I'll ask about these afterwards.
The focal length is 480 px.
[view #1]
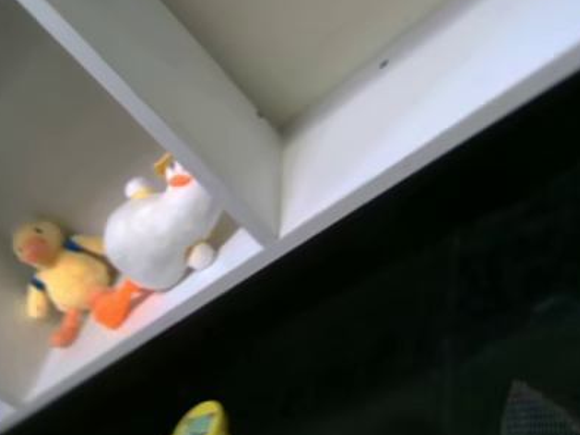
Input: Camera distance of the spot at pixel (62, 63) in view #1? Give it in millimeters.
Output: 429 mm
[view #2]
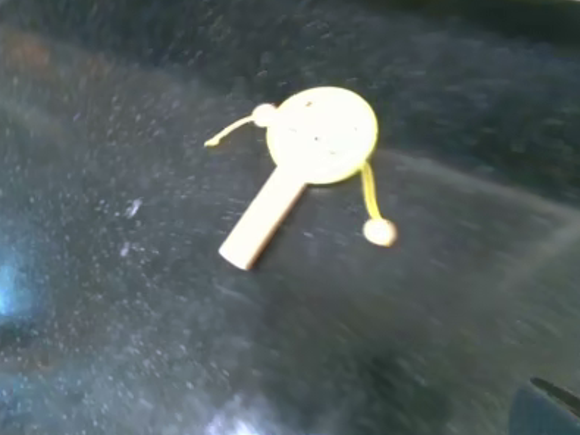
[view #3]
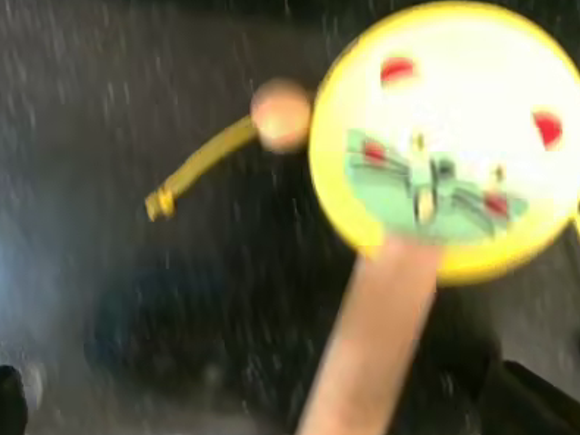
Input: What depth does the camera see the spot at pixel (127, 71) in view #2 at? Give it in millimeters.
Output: 279 mm
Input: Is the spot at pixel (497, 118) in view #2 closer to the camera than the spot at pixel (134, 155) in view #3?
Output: No
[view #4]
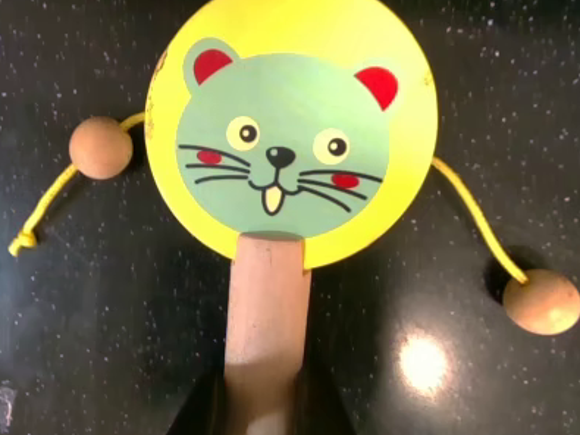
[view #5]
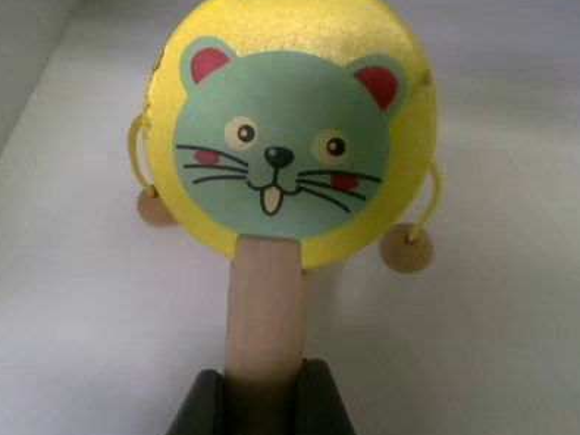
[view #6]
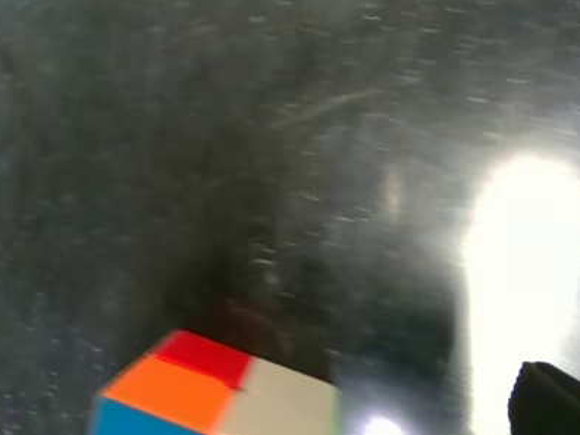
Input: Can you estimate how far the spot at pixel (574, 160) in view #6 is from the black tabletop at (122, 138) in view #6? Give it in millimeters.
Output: 125 mm
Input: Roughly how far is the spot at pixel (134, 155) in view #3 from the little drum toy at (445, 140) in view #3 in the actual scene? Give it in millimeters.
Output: 64 mm
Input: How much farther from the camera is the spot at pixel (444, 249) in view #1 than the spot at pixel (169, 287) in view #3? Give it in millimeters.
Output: 246 mm
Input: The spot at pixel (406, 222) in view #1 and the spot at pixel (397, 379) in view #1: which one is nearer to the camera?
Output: The spot at pixel (397, 379) in view #1
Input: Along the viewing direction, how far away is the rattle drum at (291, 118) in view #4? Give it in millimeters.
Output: 82 mm
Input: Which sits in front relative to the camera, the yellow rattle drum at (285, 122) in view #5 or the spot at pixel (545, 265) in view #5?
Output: The yellow rattle drum at (285, 122) in view #5
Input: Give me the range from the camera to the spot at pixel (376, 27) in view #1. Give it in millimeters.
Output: 453 mm
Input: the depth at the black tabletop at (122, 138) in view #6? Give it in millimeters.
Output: 146 mm
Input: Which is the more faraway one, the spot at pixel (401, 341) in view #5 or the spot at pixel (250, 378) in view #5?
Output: The spot at pixel (401, 341) in view #5
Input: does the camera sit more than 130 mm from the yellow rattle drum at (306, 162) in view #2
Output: Yes
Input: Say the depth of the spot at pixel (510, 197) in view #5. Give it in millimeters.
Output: 152 mm
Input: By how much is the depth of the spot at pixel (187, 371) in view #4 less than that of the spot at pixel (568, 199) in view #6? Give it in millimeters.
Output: 33 mm
